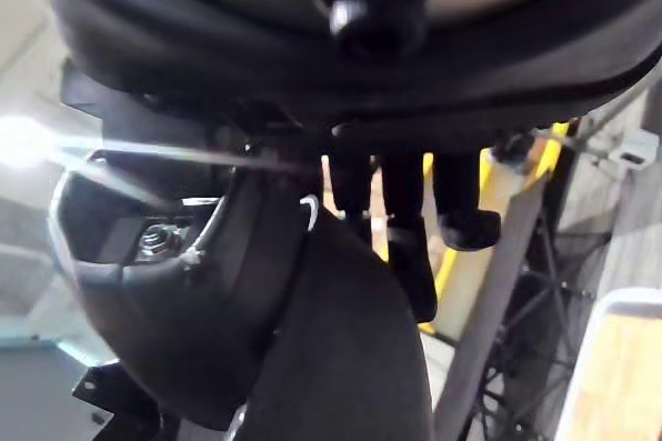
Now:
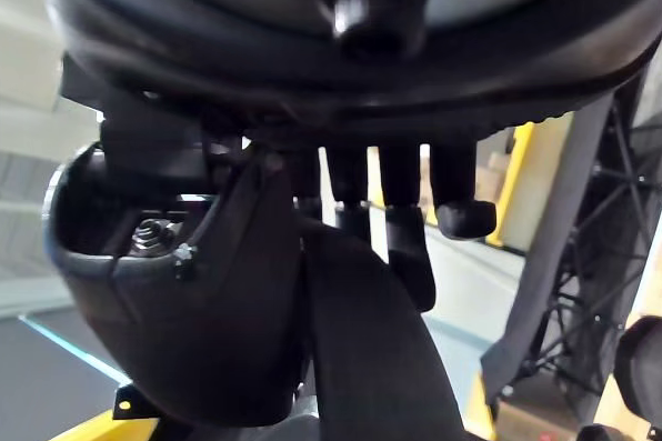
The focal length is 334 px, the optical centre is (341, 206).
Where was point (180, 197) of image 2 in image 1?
moved
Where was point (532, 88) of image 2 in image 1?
on the gripper
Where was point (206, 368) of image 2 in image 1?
on the gripper
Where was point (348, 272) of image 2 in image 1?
moved
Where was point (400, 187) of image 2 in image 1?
moved
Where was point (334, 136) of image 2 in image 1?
on the gripper
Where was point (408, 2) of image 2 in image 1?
on the gripper
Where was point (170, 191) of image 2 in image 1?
moved
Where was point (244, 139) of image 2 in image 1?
moved
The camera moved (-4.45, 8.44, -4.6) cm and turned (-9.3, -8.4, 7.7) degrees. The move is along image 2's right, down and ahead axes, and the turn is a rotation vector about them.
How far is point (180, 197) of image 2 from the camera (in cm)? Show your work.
Same point in image 1: it moved, so can't triangulate
Estimated depth ~ 5.8 cm
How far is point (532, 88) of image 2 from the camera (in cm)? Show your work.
Same point in image 1: it moves with the camera, so can't triangulate
Estimated depth ~ 5.8 cm
